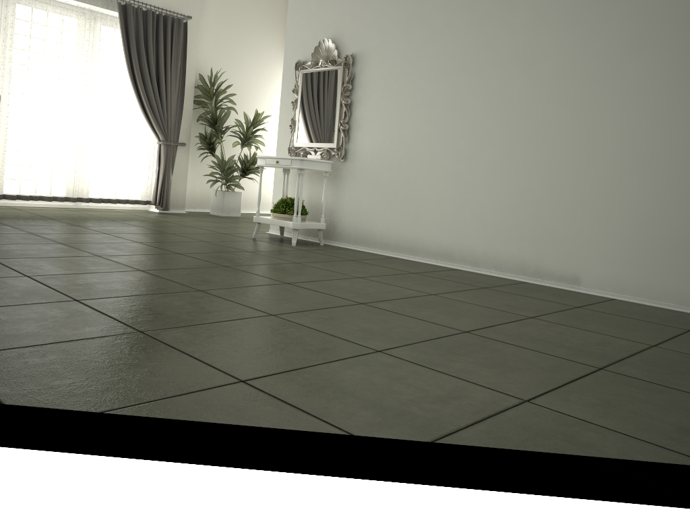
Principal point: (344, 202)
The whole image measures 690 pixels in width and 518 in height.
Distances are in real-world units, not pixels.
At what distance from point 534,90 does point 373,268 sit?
5.80ft

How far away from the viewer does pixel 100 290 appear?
9.24 feet

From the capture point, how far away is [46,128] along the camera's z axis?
275 inches

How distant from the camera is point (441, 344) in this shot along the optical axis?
2.35 meters

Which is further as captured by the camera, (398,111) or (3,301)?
(398,111)

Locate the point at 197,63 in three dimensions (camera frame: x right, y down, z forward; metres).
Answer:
(-2.16, -2.03, 8.68)

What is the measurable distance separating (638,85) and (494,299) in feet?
5.66

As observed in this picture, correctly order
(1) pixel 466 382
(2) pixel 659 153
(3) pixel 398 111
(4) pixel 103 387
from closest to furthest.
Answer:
(4) pixel 103 387, (1) pixel 466 382, (2) pixel 659 153, (3) pixel 398 111

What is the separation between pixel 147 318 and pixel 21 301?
1.84ft

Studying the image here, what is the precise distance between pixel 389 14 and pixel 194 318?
3.79 m

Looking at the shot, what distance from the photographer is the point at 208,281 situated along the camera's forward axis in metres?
3.28

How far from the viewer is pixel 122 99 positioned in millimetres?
7554

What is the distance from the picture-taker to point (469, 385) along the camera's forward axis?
188 cm

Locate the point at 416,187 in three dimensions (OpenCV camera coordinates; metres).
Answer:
(0.61, -0.13, 5.10)

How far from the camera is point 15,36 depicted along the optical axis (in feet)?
21.7

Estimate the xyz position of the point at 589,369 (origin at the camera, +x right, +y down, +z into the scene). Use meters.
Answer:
(0.90, 0.61, 2.17)

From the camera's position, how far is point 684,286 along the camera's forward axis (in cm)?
365

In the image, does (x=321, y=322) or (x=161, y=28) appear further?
(x=161, y=28)

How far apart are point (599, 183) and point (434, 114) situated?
1.49 m

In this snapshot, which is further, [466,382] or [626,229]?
[626,229]

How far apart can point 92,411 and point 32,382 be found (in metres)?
0.27

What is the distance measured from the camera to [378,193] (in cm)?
540

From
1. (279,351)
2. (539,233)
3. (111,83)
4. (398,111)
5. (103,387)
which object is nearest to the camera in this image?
(103,387)
